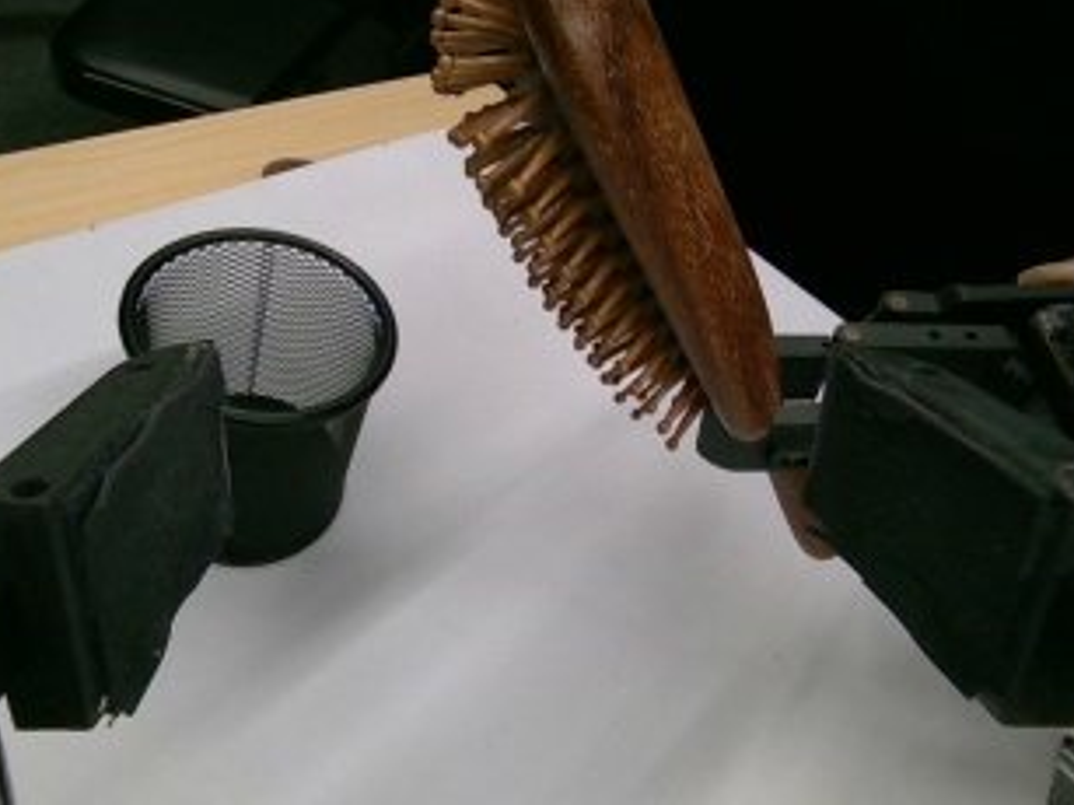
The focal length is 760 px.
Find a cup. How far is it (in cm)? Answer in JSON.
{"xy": [264, 421], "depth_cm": 22.6}
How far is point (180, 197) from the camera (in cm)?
45.9
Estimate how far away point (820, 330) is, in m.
0.524
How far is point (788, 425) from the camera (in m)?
0.208
